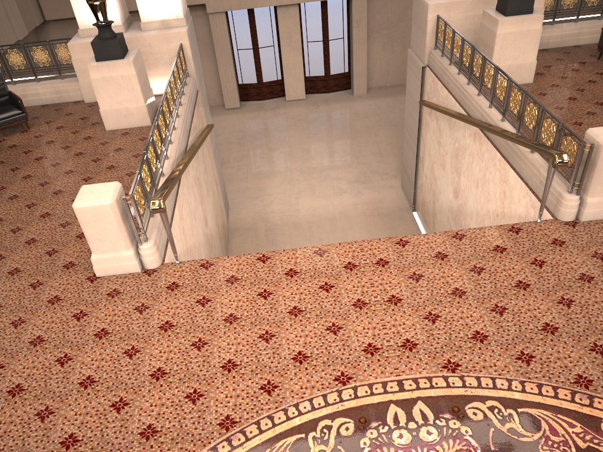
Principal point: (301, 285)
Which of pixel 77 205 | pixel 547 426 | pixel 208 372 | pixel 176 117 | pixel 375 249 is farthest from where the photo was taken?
pixel 176 117

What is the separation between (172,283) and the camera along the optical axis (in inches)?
196

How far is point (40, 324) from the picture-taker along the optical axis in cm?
469

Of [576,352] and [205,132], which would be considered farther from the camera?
[205,132]

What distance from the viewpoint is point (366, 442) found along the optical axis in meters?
3.52

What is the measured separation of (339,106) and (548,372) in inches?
519

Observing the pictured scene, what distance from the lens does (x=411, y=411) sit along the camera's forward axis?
368cm

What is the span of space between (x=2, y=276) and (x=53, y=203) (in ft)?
4.57

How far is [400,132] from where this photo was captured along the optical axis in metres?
13.9

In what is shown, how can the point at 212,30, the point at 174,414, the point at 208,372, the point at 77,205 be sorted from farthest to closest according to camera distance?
the point at 212,30
the point at 77,205
the point at 208,372
the point at 174,414

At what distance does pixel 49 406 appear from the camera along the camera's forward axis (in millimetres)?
3966

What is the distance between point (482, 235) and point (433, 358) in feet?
5.71

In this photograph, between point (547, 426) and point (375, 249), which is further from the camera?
point (375, 249)

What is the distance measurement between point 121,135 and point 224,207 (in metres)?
3.15

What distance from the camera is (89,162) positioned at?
716 centimetres

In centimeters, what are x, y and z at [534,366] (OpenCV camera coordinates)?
(174, 61, 388)

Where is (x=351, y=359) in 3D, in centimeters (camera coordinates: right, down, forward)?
(39, 58, 407)

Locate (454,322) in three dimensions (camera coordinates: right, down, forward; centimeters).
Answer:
(127, 30, 429)

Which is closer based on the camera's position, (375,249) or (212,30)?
(375,249)

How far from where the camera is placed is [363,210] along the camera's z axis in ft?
36.6

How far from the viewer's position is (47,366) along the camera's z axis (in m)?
4.28

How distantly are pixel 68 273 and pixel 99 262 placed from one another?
17.3 inches

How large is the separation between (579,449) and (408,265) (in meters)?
2.14
